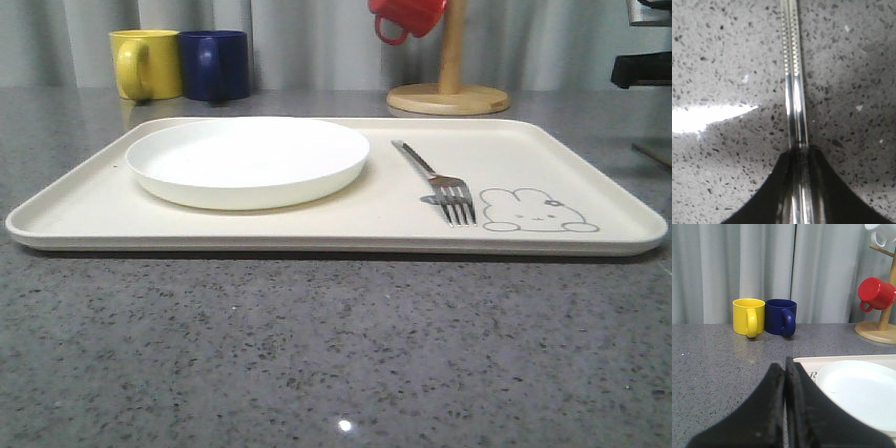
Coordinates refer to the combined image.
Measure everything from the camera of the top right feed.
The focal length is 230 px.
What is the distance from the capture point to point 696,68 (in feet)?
0.371

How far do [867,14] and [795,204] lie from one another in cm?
10.2

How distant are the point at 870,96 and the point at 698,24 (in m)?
0.088

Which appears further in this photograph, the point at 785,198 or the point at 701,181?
the point at 701,181

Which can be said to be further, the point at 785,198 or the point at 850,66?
the point at 850,66

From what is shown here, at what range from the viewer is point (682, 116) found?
0.395 ft

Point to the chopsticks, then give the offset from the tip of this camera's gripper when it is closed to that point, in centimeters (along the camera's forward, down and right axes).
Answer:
(794, 88), offset (-0.4, -4.1, -0.4)

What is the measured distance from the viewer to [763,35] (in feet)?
0.353

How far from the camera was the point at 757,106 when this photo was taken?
0.117 m

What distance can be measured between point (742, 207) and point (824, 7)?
88 mm

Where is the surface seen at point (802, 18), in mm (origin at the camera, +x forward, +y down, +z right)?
(105, -43, 8)

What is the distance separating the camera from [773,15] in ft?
0.344

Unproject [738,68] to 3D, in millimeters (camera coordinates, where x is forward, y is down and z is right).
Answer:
(112, -21, -22)

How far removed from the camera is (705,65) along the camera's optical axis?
11.3 centimetres

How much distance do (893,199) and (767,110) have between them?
86mm

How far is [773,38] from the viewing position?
10.8 cm

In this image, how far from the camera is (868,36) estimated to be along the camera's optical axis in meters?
0.105

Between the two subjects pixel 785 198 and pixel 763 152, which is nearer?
pixel 785 198
